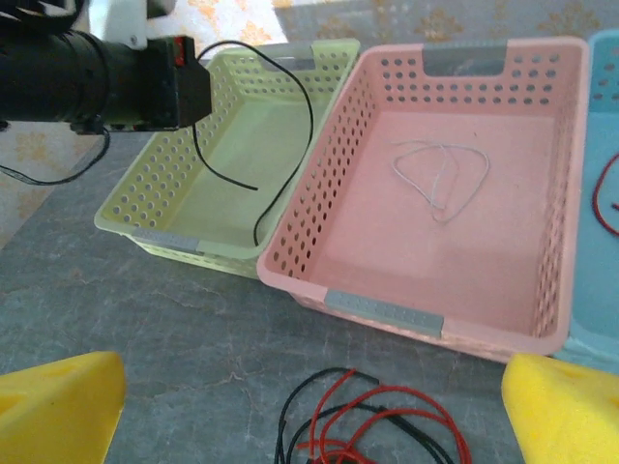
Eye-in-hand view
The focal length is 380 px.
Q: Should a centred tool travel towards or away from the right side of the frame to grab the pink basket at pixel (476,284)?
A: Towards.
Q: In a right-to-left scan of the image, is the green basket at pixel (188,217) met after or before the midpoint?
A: After.
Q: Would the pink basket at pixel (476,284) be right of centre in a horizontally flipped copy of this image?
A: No.
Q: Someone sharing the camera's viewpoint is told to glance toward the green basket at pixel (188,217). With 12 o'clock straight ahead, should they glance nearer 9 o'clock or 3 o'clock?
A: 9 o'clock.
